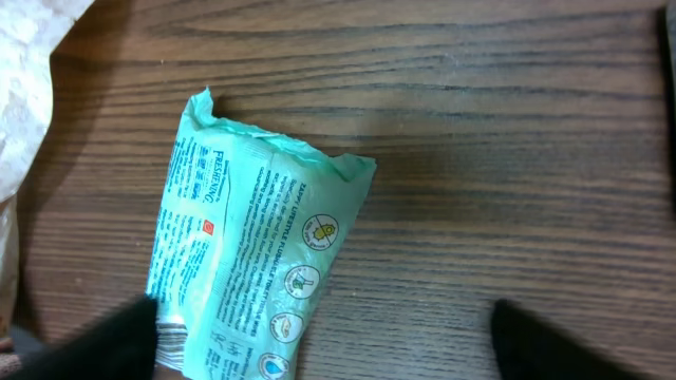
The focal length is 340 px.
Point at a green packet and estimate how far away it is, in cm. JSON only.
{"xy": [264, 196], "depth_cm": 11.6}
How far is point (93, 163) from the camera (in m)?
0.165
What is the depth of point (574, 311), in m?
0.130
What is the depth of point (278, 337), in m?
0.125
